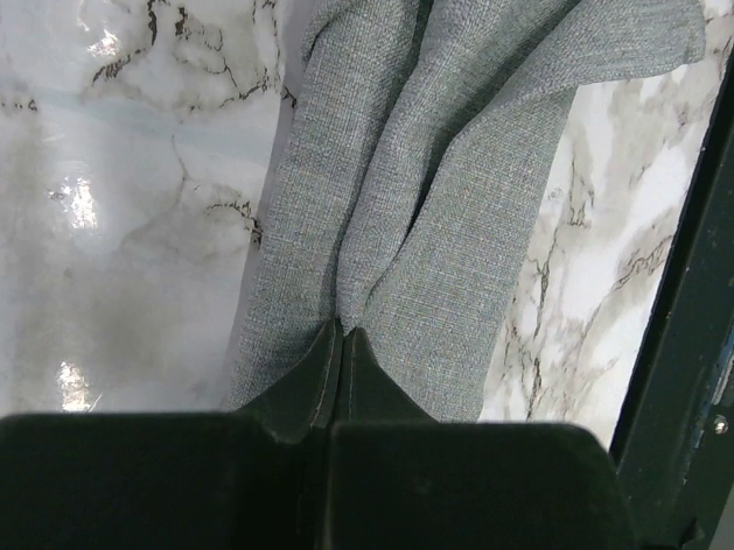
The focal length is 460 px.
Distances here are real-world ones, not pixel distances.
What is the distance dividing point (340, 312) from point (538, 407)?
12.1 centimetres

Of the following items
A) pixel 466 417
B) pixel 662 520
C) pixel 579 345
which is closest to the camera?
pixel 466 417

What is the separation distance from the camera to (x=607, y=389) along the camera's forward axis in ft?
0.75

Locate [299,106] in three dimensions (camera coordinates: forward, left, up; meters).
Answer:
(0.129, 0.019, 0.047)

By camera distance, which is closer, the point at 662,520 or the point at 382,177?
the point at 382,177

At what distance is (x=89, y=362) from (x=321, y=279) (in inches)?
2.72

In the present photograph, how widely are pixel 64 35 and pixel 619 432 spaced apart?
288mm

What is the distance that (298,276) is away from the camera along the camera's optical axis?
0.452 feet

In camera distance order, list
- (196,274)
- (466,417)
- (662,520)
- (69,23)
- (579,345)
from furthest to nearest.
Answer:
(662,520) → (579,345) → (466,417) → (196,274) → (69,23)

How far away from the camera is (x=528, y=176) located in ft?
0.50

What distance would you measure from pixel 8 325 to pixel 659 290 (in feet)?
0.88

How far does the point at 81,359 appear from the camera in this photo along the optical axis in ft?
0.41

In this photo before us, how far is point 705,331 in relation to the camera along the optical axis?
0.832 ft

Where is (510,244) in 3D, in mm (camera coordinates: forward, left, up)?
(156, -49, 11)

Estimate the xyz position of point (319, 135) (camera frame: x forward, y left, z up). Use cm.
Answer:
(12.9, 1.4, 3.9)

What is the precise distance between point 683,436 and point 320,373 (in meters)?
0.27

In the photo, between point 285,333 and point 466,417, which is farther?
point 466,417

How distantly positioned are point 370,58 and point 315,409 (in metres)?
0.10

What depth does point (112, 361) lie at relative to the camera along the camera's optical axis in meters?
0.13

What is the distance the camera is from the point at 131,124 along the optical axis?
0.385 ft

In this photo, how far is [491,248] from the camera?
0.506 feet

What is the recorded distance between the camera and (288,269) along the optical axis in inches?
5.38

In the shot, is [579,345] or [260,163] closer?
[260,163]
